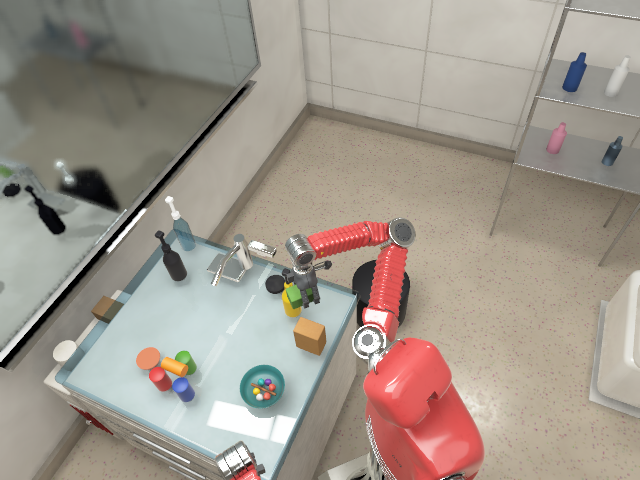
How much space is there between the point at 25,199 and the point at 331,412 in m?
1.551

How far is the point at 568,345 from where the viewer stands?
8.907 feet

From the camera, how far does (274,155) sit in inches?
145.27

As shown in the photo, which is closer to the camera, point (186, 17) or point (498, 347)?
point (186, 17)

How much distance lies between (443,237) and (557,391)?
1.115 metres

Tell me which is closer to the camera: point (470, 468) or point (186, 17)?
point (470, 468)

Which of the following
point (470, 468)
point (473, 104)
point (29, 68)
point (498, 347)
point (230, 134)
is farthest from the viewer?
point (473, 104)

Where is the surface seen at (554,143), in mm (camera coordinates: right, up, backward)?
(1264, 520, -2689)

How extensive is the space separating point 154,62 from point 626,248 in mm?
2890

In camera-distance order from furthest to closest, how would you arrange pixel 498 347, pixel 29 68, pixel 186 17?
pixel 498 347, pixel 186 17, pixel 29 68

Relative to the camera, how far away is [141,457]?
97.39 inches

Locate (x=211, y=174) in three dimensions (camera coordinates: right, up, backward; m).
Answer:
(-0.657, 0.397, -3.023)

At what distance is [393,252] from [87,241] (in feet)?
4.255

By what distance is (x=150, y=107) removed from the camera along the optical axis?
216.4 centimetres

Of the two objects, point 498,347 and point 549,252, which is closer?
point 498,347

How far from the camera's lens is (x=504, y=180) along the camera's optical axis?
3505 millimetres

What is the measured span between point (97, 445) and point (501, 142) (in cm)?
314.9

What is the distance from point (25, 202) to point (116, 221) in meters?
0.473

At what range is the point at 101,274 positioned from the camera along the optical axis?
238.1 cm

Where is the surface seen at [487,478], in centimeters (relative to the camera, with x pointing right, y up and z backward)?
(78.2, -111.3, -232.8)

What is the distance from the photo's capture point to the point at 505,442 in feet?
7.948

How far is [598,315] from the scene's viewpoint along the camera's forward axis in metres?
2.816

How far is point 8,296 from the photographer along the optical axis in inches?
69.84
